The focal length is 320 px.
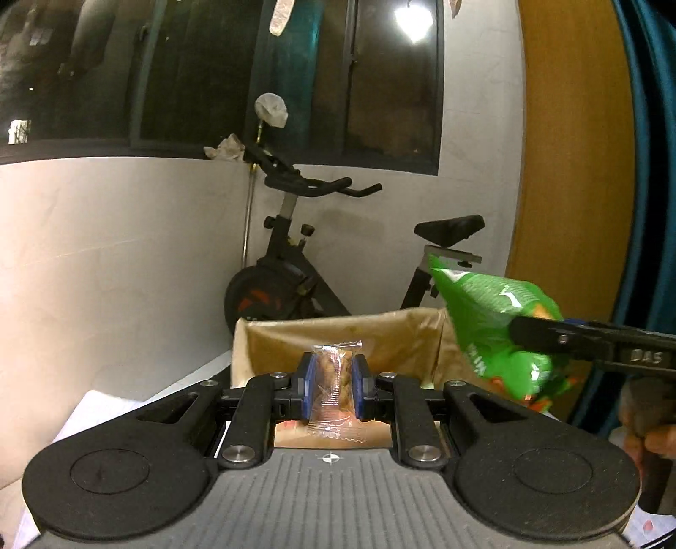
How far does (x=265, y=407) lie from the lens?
8.0 cm

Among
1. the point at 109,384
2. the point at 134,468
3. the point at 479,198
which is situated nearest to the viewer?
the point at 134,468

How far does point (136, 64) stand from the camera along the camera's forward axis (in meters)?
0.849

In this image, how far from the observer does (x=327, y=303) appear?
4.171ft

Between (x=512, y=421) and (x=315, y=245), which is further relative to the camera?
(x=315, y=245)

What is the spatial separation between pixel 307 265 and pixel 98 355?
907mm

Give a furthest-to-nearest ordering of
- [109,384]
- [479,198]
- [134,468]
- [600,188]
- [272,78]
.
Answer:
[272,78], [479,198], [109,384], [600,188], [134,468]

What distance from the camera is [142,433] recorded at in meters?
0.060

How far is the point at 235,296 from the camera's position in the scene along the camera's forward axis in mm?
1375

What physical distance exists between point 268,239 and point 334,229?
342 mm

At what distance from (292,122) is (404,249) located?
0.917m

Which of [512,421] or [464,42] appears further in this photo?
[464,42]

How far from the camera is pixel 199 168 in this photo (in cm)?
118.3

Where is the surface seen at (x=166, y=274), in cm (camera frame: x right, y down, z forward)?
(-66.6, -4.1, 112.2)

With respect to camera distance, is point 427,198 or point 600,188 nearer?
point 600,188

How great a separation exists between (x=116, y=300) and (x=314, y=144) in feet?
3.980

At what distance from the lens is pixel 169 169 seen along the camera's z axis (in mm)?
1049

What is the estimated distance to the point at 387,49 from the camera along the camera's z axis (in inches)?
49.98

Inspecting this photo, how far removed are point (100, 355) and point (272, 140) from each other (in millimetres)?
1327

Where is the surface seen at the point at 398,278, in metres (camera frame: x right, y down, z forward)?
(0.279, -0.026, 1.399)

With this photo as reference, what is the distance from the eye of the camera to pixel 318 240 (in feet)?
5.009

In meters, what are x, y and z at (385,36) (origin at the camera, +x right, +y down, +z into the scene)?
(0.256, -1.288, 1.251)

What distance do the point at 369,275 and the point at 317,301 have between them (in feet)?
1.017
